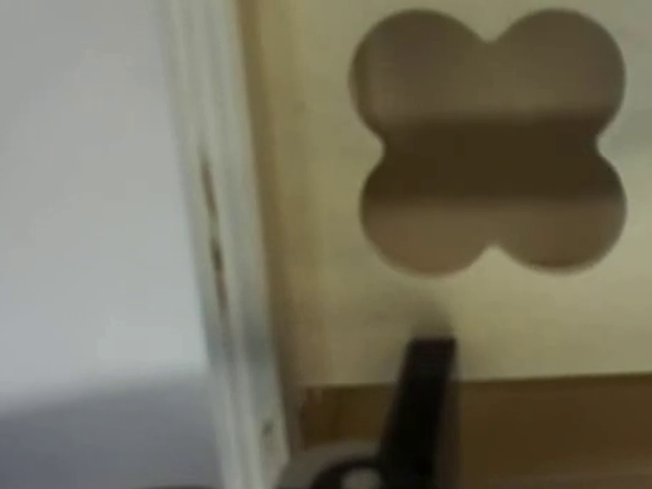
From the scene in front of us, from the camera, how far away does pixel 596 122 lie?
0.149 metres

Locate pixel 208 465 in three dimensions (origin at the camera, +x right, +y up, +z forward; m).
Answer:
(-0.032, -0.063, 0.305)

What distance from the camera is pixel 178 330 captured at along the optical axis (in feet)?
0.952

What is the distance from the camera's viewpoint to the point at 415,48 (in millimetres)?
149

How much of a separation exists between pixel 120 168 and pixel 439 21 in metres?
0.146

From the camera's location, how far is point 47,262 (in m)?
0.287

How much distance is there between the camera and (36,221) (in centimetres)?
28.4

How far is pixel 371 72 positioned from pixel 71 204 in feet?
0.489

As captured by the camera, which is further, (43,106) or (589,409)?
(43,106)

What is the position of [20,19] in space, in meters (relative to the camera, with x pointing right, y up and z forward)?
(-0.070, 0.054, 0.269)

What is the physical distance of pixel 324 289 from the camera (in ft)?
0.504

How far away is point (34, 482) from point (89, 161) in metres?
0.094

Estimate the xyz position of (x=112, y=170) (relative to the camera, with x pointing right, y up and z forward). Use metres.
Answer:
(-0.052, 0.019, 0.278)

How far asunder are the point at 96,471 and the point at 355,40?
0.197 m

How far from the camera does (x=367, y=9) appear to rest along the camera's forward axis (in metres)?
0.143

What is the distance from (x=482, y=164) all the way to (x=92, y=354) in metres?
0.169

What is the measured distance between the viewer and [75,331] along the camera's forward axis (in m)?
0.292

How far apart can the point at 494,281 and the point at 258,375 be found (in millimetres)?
36

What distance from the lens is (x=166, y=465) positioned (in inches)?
12.01

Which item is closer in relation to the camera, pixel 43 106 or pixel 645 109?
pixel 645 109
